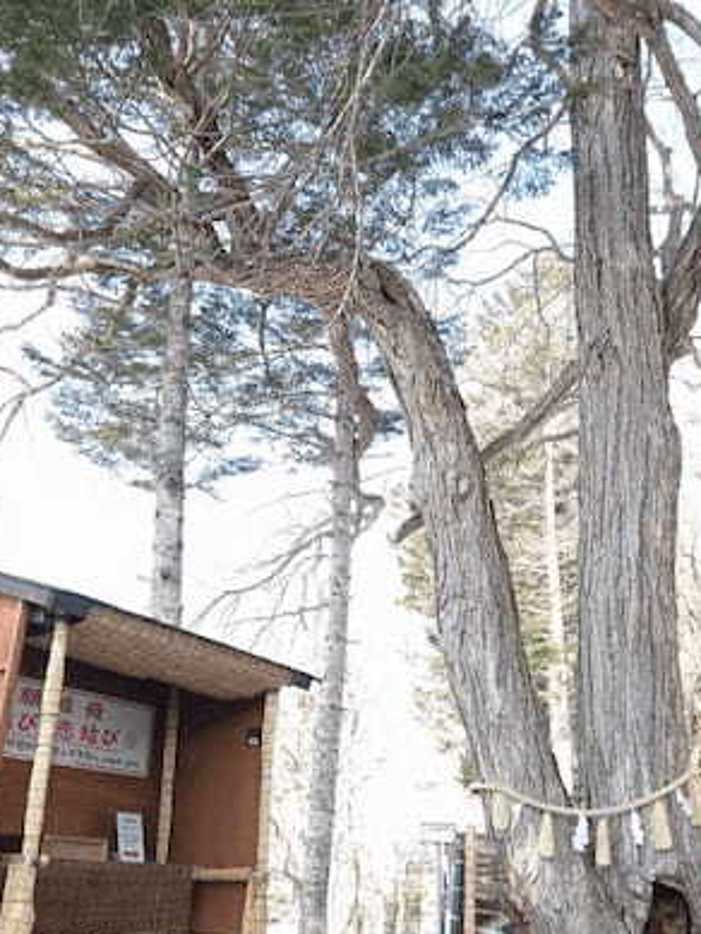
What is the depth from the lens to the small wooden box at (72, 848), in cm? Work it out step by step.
Opposite edges: (42, 847), (109, 850)
True size across the line of sight ≈ 35.3 cm
Size in pixels = √((109 - 42)² + (850 - 847)²) = 67 px
Focal length ≈ 900 px
Depth = focal length × true size / size in pixels = 900 × 35.3 / 67 = 474.2 cm
